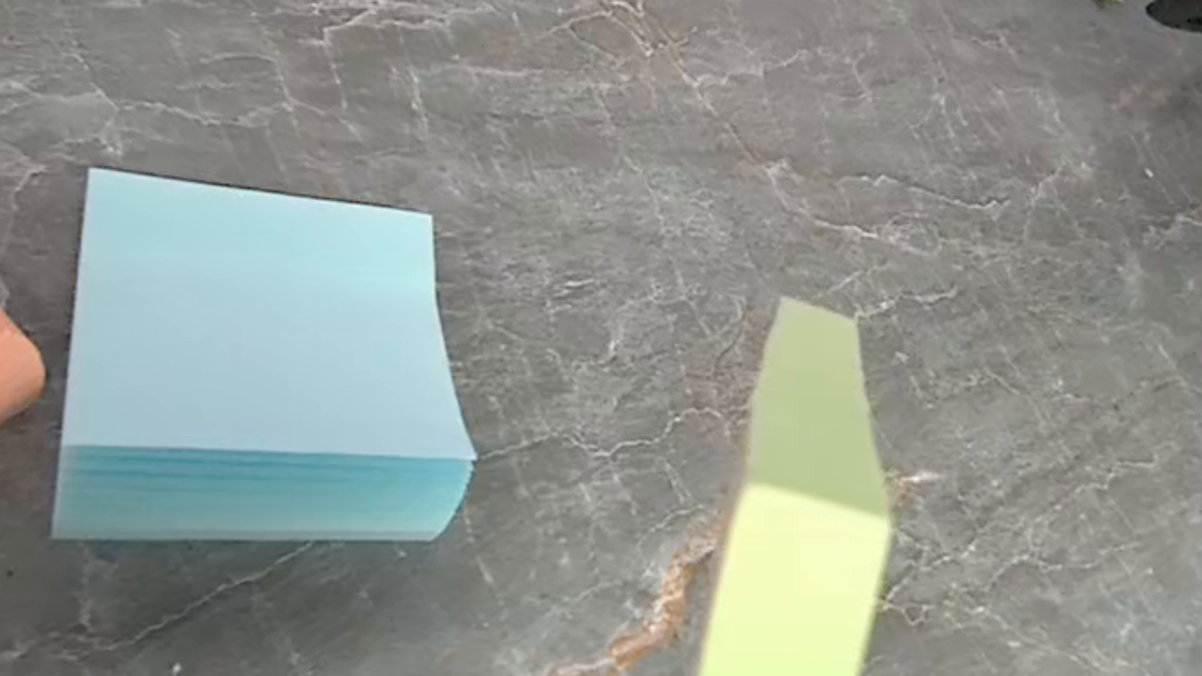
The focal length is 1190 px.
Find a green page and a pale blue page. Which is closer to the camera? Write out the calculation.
Green page: pixel (807, 544), depth ~ 7.6 cm
Pale blue page: pixel (253, 309), depth ~ 25.8 cm
Comparison: 7.6 < 25.8
Answer: green page
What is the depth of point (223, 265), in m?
0.263
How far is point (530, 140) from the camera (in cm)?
33.8
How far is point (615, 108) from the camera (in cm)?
35.9
